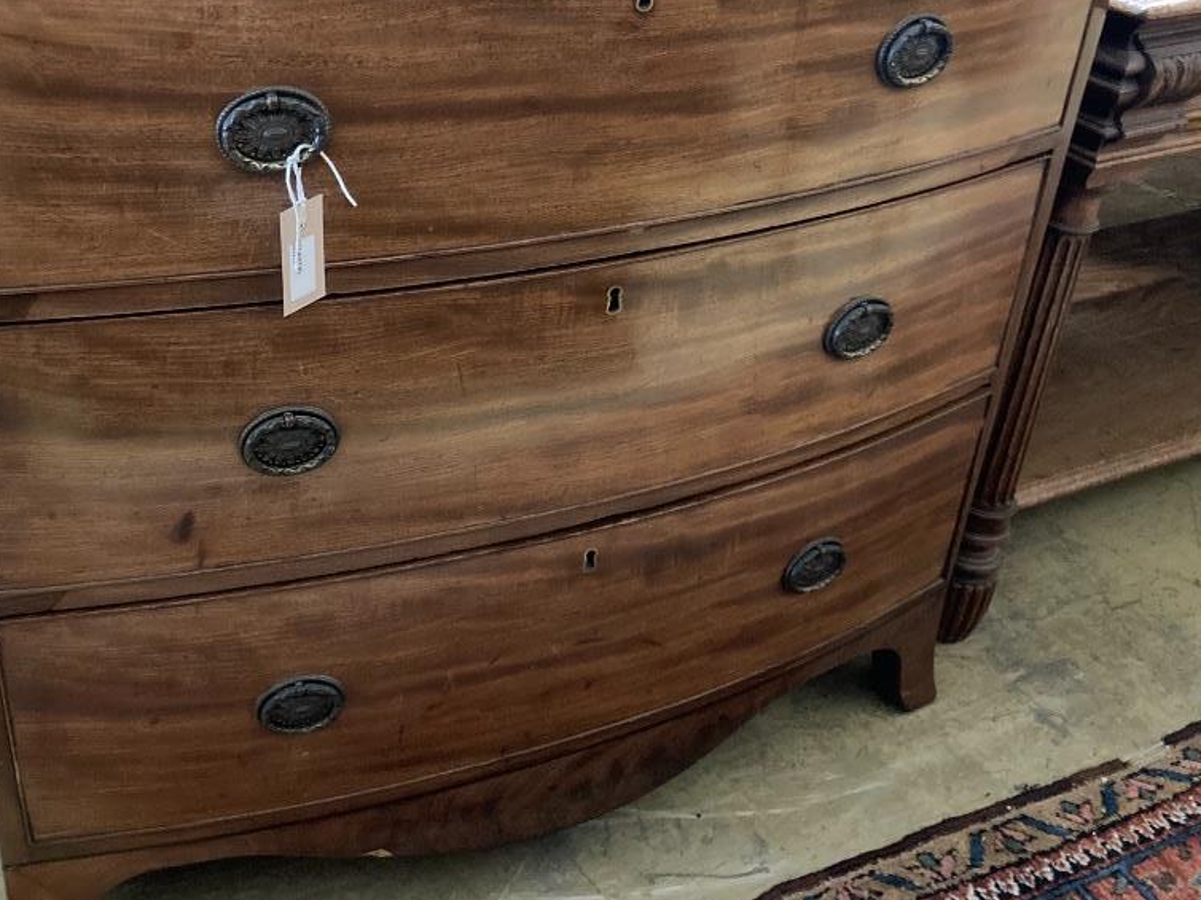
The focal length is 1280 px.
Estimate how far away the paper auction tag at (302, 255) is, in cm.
93.8
